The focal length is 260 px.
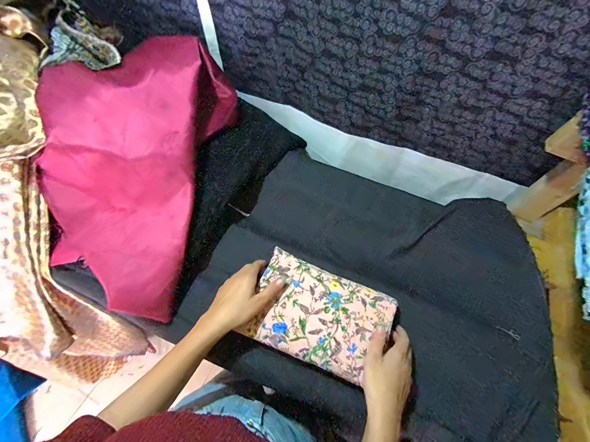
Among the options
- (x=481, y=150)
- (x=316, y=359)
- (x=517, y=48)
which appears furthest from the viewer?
(x=481, y=150)

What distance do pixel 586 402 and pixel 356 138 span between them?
0.719 meters

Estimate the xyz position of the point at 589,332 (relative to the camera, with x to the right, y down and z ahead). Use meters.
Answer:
(0.495, 0.187, 0.437)

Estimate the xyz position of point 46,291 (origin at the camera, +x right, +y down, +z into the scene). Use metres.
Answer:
(-0.475, 0.135, 0.497)

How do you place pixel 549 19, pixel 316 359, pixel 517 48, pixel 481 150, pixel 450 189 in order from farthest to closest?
pixel 450 189 → pixel 481 150 → pixel 517 48 → pixel 549 19 → pixel 316 359

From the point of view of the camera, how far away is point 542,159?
0.588 meters

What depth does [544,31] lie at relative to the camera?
444mm

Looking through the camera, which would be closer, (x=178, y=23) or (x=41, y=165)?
(x=41, y=165)

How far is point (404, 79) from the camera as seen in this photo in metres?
0.582

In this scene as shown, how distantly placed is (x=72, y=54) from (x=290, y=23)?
448 mm

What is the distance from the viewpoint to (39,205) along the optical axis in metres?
0.452

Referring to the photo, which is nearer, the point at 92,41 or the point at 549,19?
the point at 549,19

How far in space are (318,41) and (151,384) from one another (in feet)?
2.376

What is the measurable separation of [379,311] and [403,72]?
507 mm

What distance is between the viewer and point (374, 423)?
0.325 meters

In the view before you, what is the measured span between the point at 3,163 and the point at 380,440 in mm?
691

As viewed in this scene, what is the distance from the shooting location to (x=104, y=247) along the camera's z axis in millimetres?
439

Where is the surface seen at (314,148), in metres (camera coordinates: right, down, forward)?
(0.062, -0.235, 0.839)

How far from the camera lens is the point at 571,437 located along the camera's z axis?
0.396m

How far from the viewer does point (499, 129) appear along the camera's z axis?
0.590 meters

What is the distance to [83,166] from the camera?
1.363 feet

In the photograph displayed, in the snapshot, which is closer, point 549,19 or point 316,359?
point 316,359

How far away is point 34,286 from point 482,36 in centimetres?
94.8
